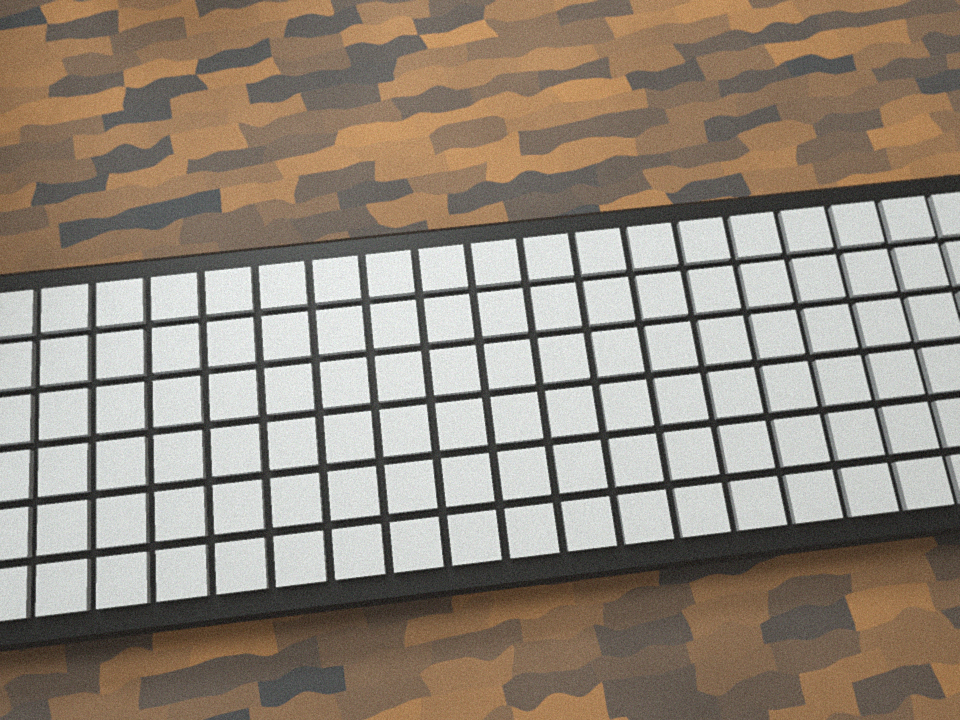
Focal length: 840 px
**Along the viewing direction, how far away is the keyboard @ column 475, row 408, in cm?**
28.7 cm

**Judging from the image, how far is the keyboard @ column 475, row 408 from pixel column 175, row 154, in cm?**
15.8 cm

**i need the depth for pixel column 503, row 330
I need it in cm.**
29.5 cm

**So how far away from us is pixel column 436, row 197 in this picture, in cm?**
32.7 cm

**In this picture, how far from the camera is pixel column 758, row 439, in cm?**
28.6 cm

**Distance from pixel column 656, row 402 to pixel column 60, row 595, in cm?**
20.5 cm

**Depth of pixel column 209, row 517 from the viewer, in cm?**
27.9 cm

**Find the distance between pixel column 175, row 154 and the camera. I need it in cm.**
33.0 cm

